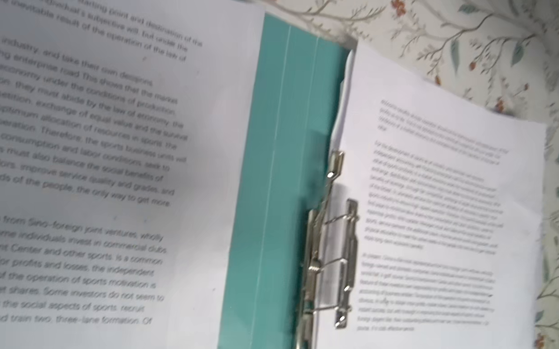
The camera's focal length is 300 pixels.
Figure out the depth difference between the spot at pixel x=425, y=172 and the closer spot at pixel x=186, y=300
Tell me briefly.
By about 0.095 meters.
Camera-to-spot at pixel x=484, y=27 range? Tell me briefly.
Approximately 0.306 meters.
Identify the one closer to the camera: the spot at pixel x=467, y=2 or the spot at pixel x=533, y=38. Answer in a sentence.
I'd say the spot at pixel x=467, y=2.
Give me the range from the camera to the spot at pixel x=474, y=28. Tell me briefly.
About 0.298 meters.
